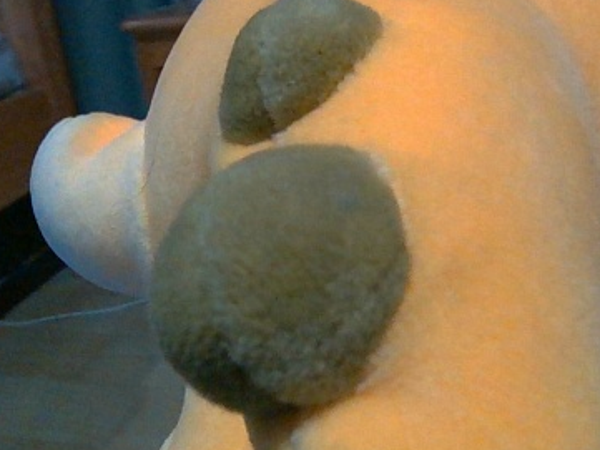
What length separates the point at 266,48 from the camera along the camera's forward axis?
0.068 m

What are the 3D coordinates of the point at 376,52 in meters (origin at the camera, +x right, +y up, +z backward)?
(0.008, 0.019, -0.071)

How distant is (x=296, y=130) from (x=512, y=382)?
0.032 metres

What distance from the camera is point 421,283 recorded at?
0.061m

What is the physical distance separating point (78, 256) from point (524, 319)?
0.127 metres

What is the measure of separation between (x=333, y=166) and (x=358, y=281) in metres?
0.011

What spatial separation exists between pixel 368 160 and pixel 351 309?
1.5 cm

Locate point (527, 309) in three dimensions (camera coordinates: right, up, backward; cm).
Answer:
(2.2, -0.8, -6.3)

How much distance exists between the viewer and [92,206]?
0.159 metres

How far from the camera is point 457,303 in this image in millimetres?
61

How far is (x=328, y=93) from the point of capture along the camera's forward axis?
69 mm

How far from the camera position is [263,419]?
0.203 ft

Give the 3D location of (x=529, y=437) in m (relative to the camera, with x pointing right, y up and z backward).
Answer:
(0.020, -0.019, -0.059)

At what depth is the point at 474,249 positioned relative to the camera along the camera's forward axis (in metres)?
0.063

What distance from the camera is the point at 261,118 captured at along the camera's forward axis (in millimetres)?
69

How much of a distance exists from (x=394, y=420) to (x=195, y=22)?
104mm

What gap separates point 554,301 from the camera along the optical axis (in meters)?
0.065
